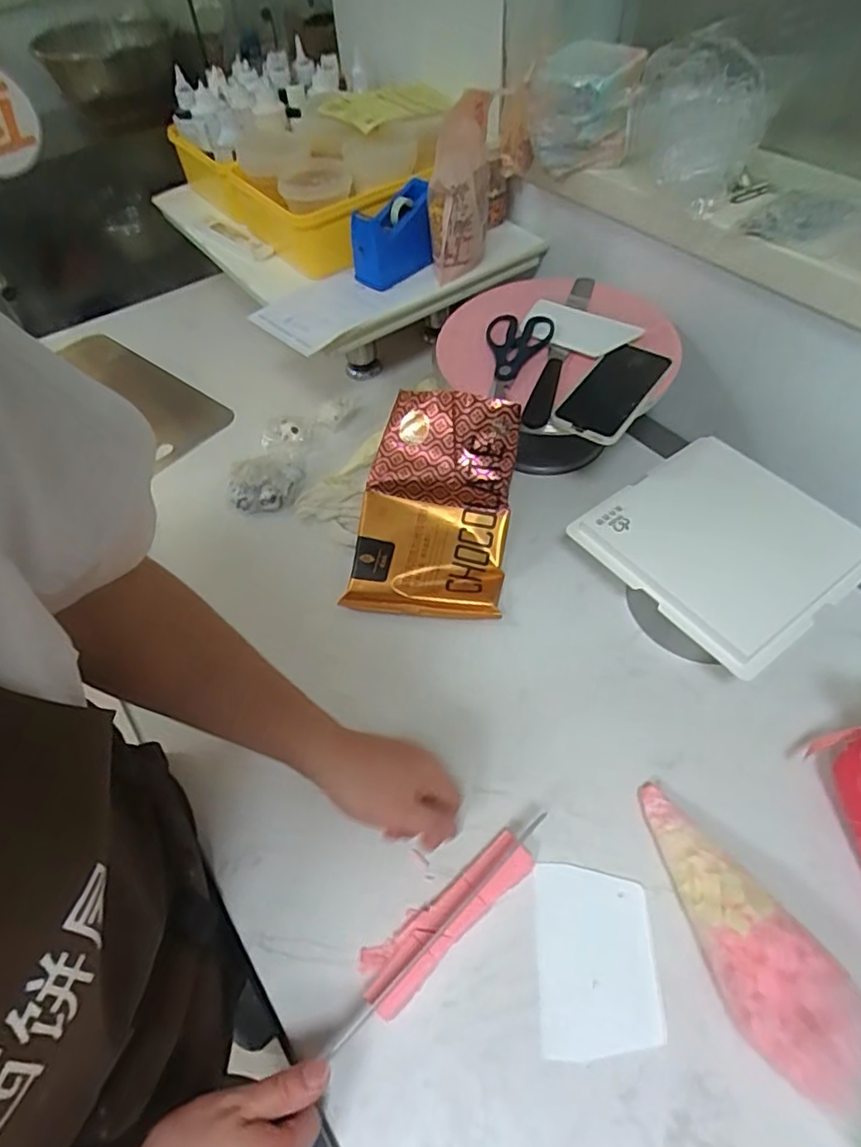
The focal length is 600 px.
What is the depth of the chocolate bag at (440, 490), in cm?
69.5
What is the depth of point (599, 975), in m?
0.492
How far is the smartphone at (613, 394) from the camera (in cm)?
69.6
